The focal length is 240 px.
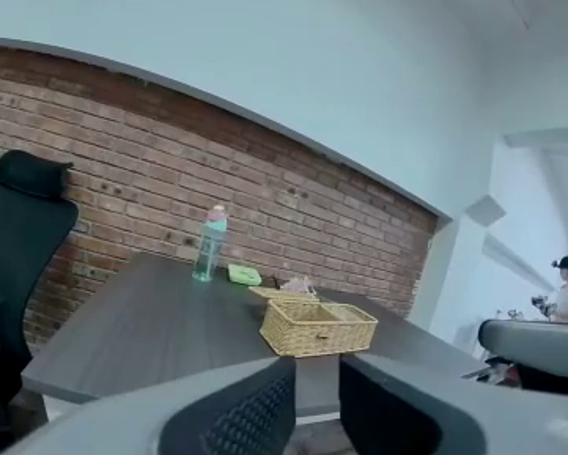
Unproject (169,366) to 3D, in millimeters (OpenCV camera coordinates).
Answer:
(-201, 229, 355)

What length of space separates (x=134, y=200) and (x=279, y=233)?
658 mm

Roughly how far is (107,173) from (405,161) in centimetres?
144.6

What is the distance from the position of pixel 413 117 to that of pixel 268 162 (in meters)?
0.889

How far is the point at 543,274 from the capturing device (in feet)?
7.677

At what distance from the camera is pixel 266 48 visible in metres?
0.902

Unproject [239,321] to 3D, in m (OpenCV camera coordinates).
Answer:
(-0.121, 0.249, 0.606)

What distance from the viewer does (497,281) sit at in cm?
188.6

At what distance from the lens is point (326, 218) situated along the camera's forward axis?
1.230 metres

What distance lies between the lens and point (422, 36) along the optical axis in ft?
3.834

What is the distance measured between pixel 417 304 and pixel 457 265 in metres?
0.403

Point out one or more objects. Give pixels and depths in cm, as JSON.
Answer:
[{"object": "box", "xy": [318, 328], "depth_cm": 50.5}]

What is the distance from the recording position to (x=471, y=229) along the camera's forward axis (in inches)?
54.52

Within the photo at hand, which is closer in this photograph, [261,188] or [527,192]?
[261,188]

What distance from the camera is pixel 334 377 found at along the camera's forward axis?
44.0 cm

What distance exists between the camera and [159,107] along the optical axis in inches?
36.48

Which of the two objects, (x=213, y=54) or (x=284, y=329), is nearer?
(x=284, y=329)

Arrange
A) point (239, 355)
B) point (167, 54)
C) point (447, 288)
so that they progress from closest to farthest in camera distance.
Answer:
point (239, 355)
point (167, 54)
point (447, 288)
